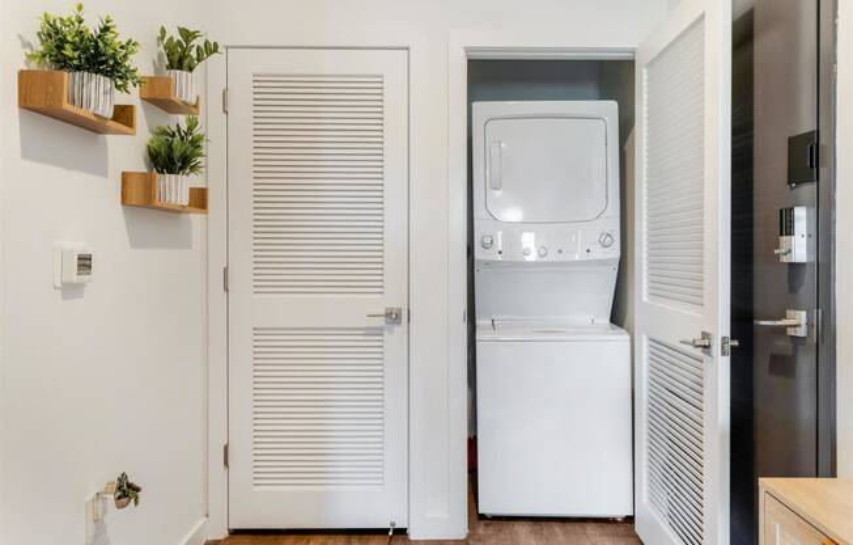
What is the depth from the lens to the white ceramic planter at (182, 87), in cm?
181.3
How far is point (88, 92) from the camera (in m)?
1.320
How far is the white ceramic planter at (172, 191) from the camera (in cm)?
174.5
